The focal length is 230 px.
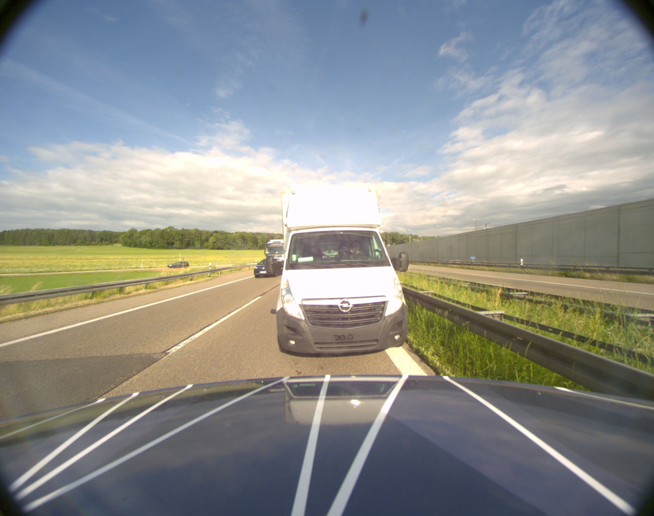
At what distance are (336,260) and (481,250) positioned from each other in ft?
129

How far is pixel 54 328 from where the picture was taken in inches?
245

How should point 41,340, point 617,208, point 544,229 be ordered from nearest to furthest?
point 41,340, point 617,208, point 544,229

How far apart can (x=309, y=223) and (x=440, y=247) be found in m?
50.6

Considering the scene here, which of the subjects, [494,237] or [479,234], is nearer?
[494,237]

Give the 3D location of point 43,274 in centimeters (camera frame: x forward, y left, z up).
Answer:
(3988, 4946, -238)

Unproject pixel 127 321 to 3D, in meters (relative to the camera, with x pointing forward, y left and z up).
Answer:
(6.79, 5.95, -1.81)

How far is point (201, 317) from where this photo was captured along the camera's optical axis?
6.91 metres

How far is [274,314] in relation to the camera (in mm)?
3417

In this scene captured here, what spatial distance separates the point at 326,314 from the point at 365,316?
1.70ft

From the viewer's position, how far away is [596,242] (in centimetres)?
2084

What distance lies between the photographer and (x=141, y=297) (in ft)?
37.2

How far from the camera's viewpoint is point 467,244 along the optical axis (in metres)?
39.6

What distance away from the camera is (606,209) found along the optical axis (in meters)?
20.1

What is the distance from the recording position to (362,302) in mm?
3087

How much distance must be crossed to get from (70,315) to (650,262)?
34623 mm

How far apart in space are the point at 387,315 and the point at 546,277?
22.3 metres

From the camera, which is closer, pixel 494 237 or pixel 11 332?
pixel 11 332

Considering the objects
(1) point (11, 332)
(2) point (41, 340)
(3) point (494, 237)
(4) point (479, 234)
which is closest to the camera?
(2) point (41, 340)

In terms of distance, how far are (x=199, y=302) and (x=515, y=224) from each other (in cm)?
3631

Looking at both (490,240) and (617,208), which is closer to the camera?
(617,208)

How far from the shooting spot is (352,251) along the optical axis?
4.88 meters

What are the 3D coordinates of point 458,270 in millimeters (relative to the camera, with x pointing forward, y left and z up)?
(27133, -15359, -1154)
